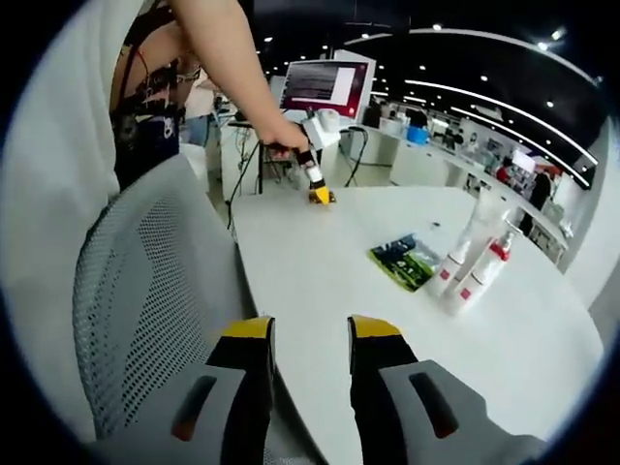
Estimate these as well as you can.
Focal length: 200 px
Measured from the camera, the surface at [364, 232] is 0.418 m away.
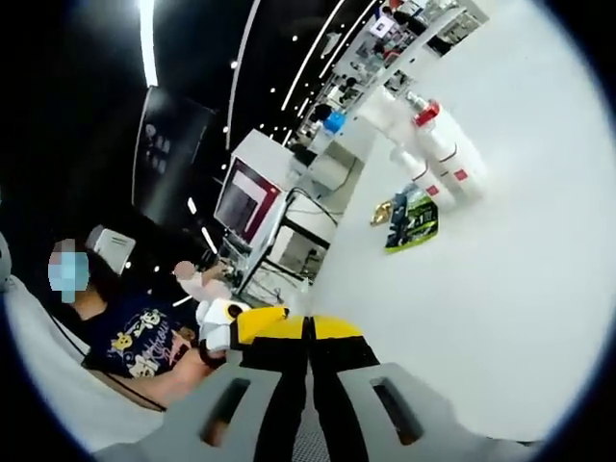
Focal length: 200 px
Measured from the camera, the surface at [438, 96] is 0.429 m away.
